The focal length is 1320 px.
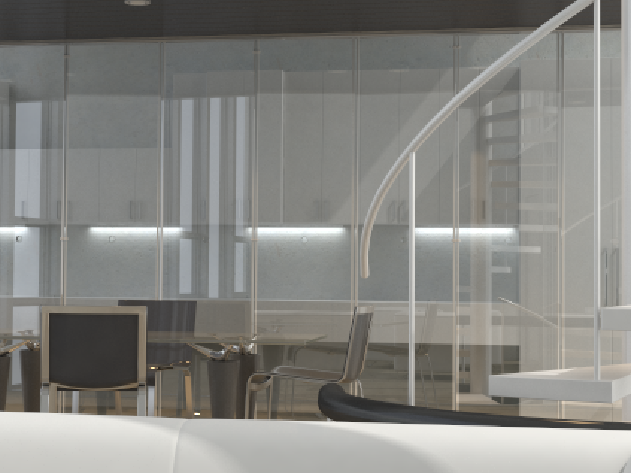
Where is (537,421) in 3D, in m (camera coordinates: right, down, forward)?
(0.60, 0.50, 3.64)

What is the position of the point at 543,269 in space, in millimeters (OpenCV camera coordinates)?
(1463, 211, 8608)

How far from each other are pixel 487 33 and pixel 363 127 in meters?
1.01

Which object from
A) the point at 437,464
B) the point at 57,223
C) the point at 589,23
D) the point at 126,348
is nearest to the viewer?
the point at 437,464

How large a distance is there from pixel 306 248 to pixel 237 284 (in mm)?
519

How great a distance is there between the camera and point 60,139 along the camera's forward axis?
9.04m

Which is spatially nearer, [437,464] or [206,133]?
[437,464]

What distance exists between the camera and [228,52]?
890 centimetres

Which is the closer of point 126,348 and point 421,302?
point 126,348

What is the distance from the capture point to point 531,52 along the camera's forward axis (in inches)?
341

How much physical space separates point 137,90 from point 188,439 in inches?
237

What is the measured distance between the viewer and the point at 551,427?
361cm

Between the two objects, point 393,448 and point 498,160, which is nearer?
point 393,448

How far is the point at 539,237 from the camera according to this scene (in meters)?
8.62

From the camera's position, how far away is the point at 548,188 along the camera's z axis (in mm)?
8624

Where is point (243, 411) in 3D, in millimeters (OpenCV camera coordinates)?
(-421, 1021, 7734)

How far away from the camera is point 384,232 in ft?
28.7

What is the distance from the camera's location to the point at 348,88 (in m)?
8.83

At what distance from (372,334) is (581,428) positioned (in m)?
5.18

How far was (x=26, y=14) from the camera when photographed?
8127 mm

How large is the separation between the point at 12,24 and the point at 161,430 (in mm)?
5713

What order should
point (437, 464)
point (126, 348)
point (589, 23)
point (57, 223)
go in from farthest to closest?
1. point (57, 223)
2. point (589, 23)
3. point (126, 348)
4. point (437, 464)

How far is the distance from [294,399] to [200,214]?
54.8 inches
